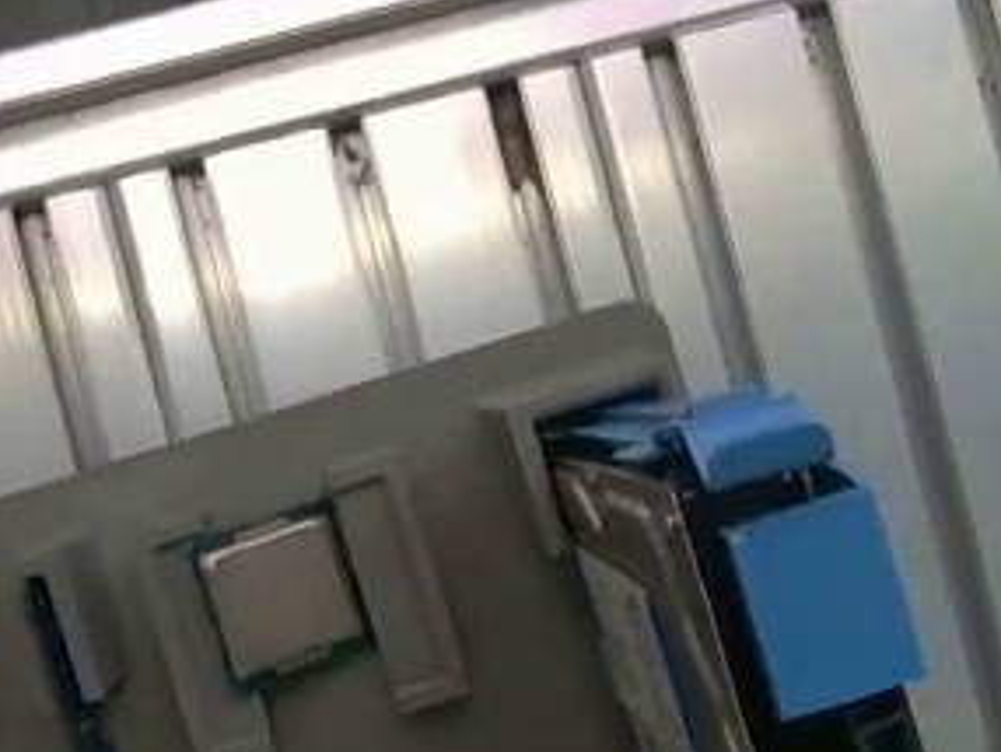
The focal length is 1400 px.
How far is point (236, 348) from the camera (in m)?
0.344
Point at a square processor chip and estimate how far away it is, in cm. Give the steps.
Pixel: (285, 603)
Edge pixels: (258, 525), (302, 662)
Span in the image = √((302 - 258)² + (662 - 525)²) = 144 px
True span ≈ 3.3 cm
Distance from the camera = focal length · true span / span in the image = 1400 · 3.3 / 144 = 32.1 cm
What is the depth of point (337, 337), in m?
0.340
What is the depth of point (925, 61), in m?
0.345
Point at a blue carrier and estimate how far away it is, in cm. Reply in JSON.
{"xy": [810, 582], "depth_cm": 18.0}
